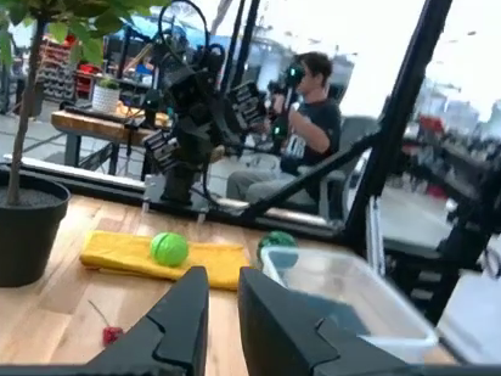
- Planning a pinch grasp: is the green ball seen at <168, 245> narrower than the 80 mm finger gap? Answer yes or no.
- Yes.
